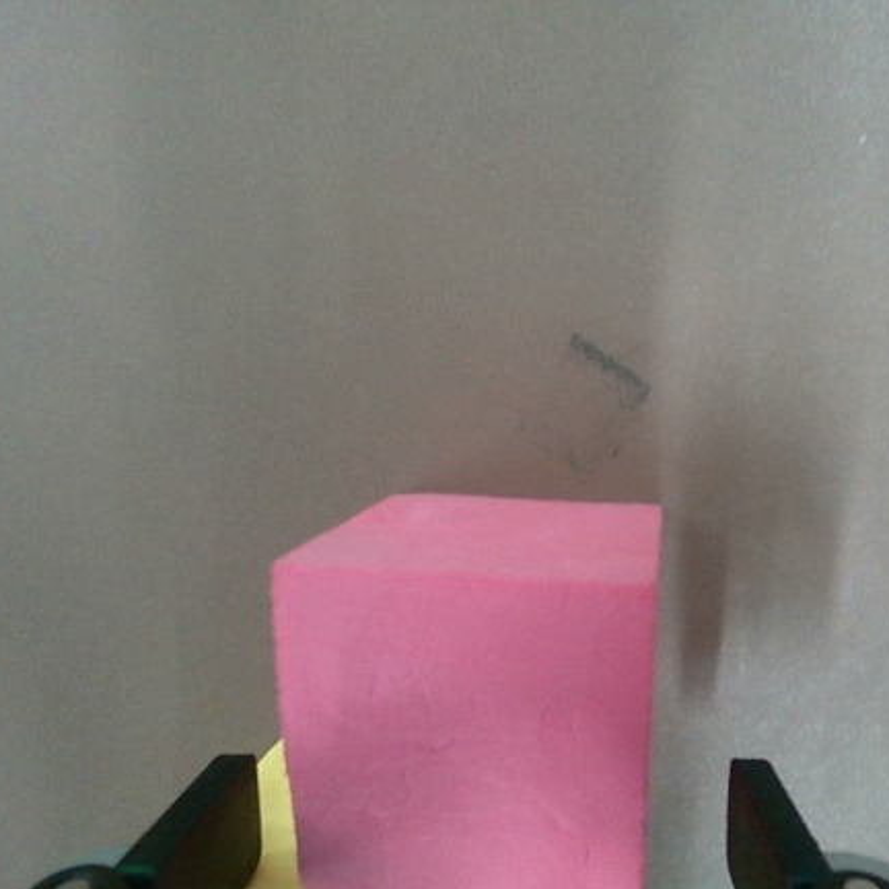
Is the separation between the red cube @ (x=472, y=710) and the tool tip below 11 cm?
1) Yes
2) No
1

